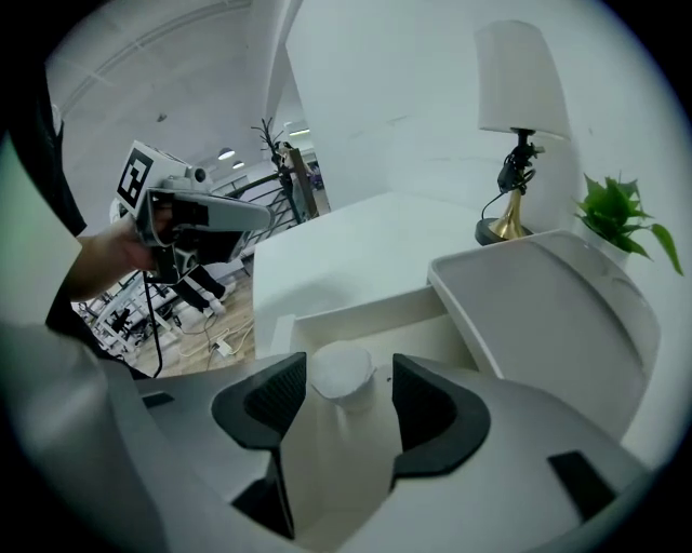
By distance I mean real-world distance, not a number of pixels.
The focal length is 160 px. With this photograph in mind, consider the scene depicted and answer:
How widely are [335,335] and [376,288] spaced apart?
0.12 meters

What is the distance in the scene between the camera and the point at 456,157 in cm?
35.7

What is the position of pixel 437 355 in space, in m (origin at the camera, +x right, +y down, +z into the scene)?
(0.086, 0.078, 0.136)

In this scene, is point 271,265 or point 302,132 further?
point 302,132

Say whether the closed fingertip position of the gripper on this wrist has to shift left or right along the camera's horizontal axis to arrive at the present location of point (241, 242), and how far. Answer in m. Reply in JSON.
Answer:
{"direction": "left", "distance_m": 0.131}

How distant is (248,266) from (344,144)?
2.10 meters

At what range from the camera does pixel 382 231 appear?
1.286 feet

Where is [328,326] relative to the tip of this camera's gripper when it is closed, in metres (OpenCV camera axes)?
(-0.012, -0.004, 0.043)

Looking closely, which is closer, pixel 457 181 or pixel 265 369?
pixel 265 369

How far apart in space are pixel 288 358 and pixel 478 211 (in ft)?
1.83

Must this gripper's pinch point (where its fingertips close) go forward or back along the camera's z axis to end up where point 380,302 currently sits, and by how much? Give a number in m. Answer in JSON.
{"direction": "forward", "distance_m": 0.032}

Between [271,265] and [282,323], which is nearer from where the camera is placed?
[282,323]

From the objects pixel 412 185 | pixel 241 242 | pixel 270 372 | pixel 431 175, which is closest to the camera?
pixel 270 372

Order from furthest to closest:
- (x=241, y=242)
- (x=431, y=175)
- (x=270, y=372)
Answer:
(x=431, y=175), (x=241, y=242), (x=270, y=372)

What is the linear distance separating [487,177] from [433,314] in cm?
43.6

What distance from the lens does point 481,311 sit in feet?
0.30

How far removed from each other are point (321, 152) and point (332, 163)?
0.664 feet

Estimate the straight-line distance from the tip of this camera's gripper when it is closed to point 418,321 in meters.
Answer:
0.10

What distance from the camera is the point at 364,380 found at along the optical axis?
3.72 inches

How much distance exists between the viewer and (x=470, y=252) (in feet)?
0.45

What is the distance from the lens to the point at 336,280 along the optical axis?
0.29 m

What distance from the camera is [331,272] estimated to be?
0.31 meters

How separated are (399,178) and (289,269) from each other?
584 millimetres

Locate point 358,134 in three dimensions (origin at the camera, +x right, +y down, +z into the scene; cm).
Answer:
(5.1, -70.9, 66.8)

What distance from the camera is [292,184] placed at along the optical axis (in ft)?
7.18

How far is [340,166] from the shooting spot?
3.278 ft

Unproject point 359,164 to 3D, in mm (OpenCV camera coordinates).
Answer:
(62, -610, 797)
